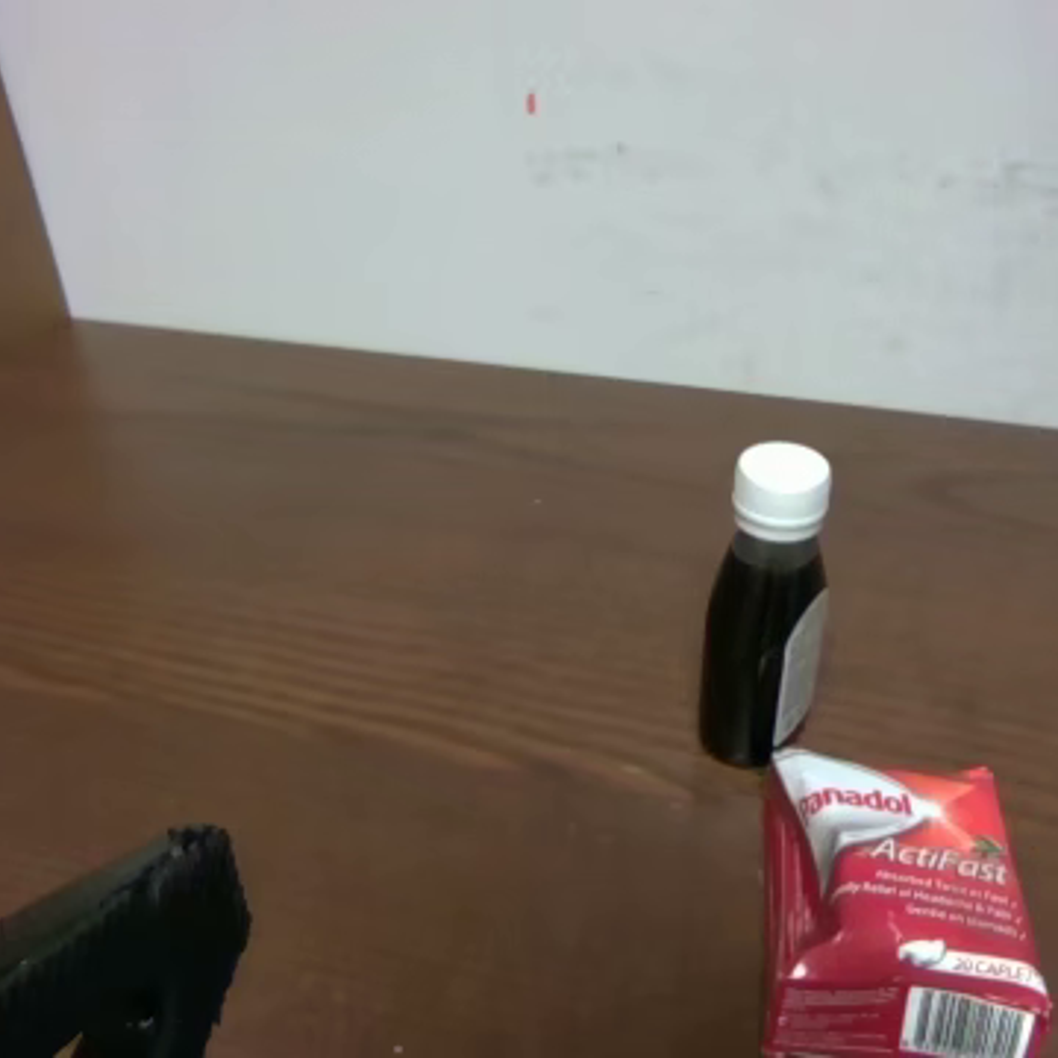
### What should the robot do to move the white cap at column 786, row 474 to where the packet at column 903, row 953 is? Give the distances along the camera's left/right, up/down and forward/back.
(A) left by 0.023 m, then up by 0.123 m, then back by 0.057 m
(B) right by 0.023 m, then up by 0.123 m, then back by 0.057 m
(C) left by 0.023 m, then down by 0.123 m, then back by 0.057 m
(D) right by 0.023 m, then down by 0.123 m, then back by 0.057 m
D

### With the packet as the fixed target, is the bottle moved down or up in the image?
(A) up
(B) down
B

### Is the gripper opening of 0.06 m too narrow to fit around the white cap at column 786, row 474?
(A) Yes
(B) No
B

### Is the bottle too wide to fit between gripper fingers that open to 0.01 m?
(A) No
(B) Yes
B

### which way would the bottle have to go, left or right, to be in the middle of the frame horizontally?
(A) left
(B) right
A

